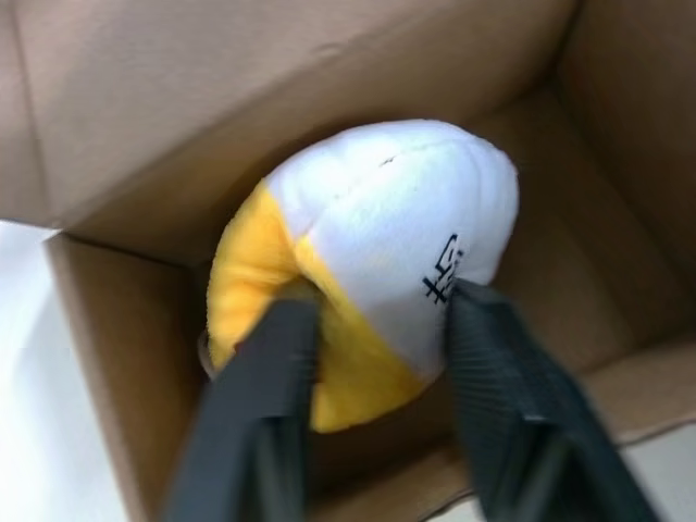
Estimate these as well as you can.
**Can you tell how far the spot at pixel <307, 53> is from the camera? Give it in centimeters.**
7.8 cm

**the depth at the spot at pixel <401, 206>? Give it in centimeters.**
8.6 cm

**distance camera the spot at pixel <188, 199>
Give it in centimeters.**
9.9 cm

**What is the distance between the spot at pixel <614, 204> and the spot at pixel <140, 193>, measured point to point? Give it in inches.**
4.9 in

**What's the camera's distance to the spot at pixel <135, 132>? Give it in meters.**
0.086 m

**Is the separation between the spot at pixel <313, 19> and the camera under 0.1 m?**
Yes

